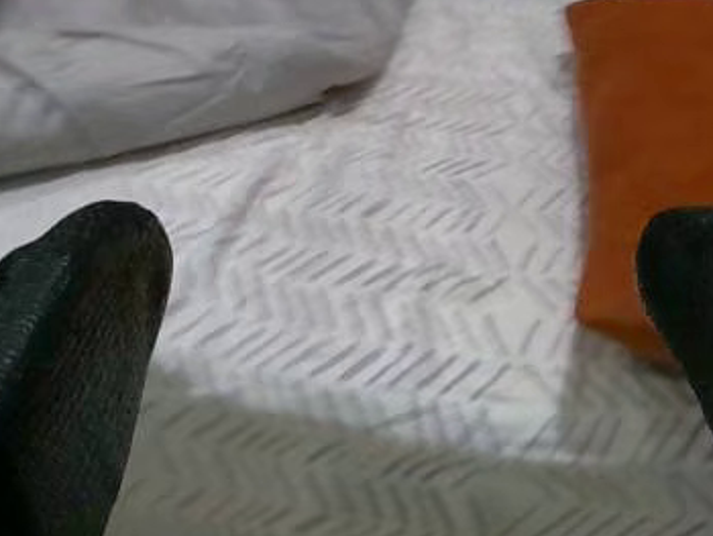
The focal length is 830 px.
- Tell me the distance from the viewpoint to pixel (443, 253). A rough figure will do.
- 58 centimeters
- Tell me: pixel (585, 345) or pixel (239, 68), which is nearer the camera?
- pixel (585, 345)
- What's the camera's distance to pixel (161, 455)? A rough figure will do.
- 54 centimeters
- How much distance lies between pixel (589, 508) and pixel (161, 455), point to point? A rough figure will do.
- 27 centimeters
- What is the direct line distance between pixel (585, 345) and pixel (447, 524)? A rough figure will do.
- 14 centimeters
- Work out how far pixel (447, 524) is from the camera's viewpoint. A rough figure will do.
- 53 centimeters
